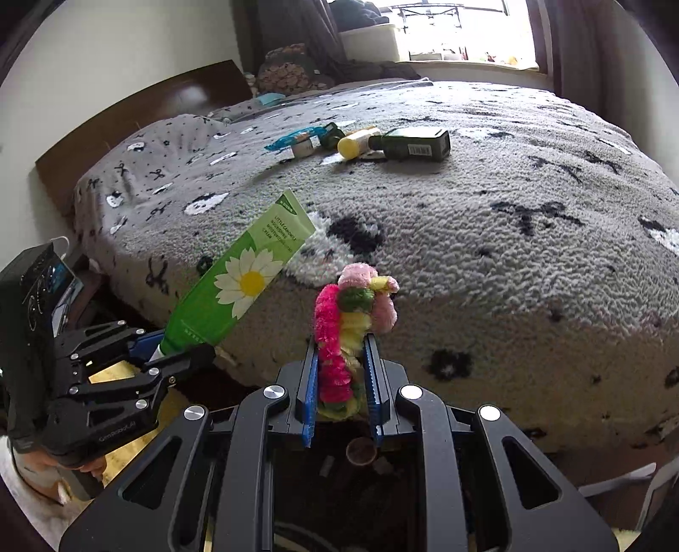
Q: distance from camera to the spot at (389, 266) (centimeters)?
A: Estimated at 17.4 cm.
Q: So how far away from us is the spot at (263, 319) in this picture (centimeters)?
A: It's about 21.1 cm away.
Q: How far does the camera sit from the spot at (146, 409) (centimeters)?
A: Looks like 9.7 cm.
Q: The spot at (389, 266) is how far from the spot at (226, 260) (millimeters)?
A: 110 mm
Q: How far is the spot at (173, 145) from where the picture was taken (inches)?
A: It's roughly 31.2 in from the lens.
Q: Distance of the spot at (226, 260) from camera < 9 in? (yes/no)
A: yes
